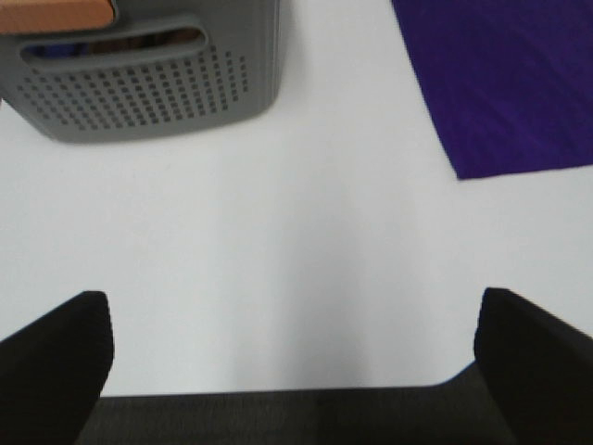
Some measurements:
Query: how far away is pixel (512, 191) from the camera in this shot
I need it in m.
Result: 0.410
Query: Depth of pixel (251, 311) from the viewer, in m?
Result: 0.368
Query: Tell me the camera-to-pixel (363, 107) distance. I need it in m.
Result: 0.434
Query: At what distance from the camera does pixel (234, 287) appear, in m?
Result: 0.373
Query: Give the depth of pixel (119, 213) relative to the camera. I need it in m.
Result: 0.392
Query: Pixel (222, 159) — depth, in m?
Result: 0.412
